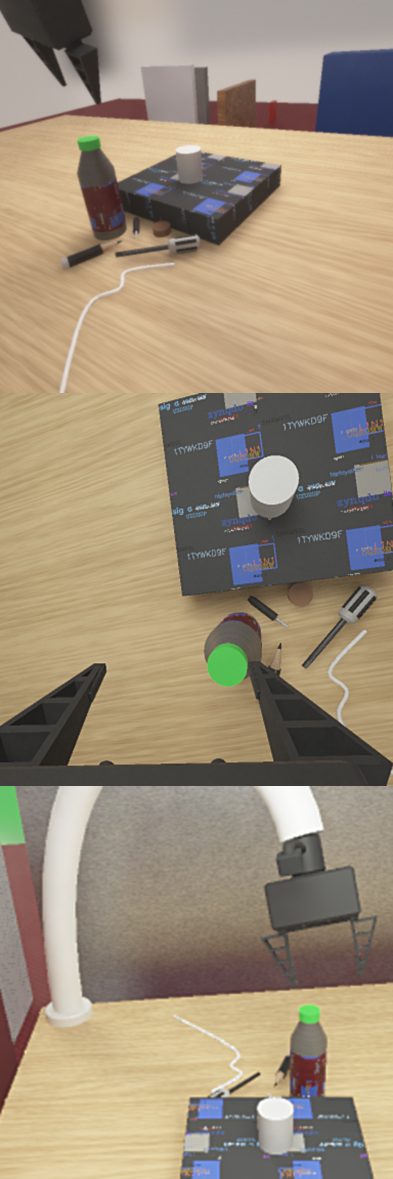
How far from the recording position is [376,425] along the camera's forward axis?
0.290 metres

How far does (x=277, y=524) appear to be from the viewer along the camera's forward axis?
1.024 feet

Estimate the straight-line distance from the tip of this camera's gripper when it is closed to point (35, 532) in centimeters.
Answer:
36.6

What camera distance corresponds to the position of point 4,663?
0.444m

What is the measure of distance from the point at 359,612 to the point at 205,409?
28.4 centimetres

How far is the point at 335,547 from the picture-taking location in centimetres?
30.0

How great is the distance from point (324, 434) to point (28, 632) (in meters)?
0.463

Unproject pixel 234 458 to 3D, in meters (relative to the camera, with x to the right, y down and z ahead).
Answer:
(0.043, -0.144, 0.320)

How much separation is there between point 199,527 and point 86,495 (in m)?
0.186

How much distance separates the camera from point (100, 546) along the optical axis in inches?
15.97

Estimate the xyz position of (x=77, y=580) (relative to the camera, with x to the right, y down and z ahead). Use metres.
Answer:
(-0.169, -0.012, 0.415)

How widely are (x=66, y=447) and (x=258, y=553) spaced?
31.3 cm

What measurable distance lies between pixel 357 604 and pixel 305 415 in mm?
209

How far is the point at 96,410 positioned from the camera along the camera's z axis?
40.2 centimetres

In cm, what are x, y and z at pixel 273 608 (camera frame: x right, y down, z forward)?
(9.6, 2.4, 35.8)

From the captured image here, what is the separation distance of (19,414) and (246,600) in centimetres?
42.4

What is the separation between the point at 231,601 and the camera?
36.9 centimetres

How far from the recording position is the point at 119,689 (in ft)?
1.327

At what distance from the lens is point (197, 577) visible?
0.332 metres
